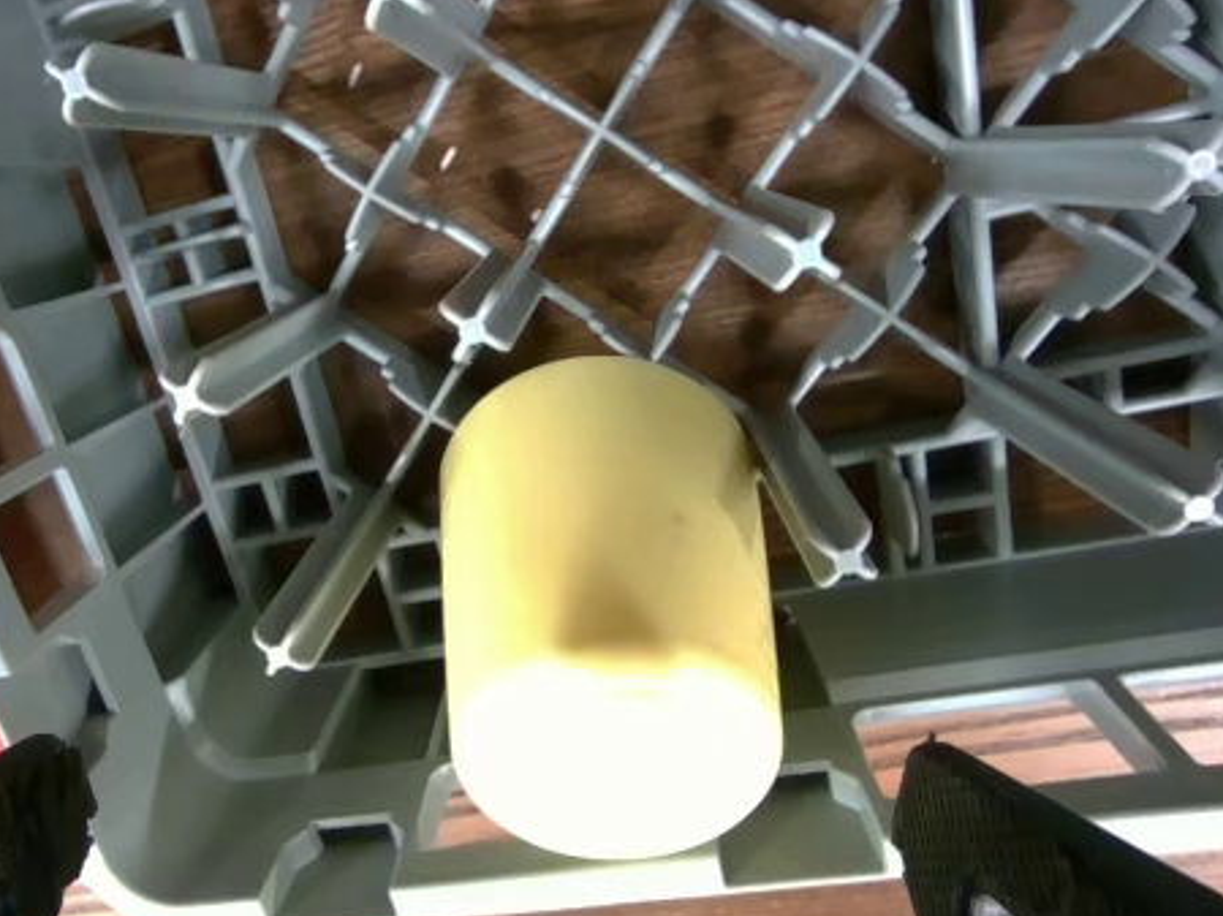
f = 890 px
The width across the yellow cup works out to 61 mm.
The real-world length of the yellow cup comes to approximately 95 mm.
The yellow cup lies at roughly 143 mm from the camera.
